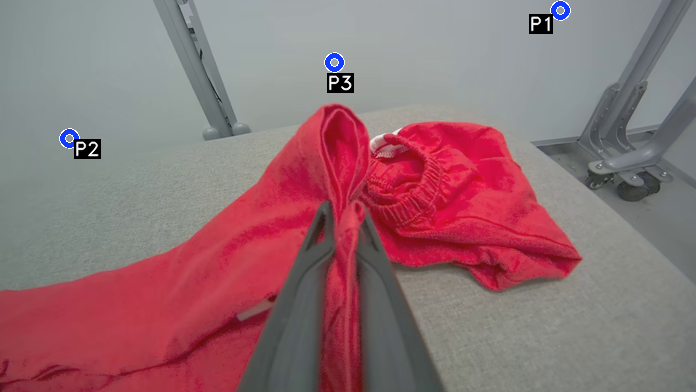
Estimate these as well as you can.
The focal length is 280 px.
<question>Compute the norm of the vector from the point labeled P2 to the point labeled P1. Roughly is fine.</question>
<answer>Approximately 1.13 metres</answer>
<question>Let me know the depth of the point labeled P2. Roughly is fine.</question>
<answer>Approximately 0.59 metres</answer>
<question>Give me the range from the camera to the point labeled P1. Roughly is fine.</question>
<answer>Approximately 0.57 metres</answer>
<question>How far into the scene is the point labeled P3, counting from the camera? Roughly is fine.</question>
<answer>Approximately 0.59 metres</answer>
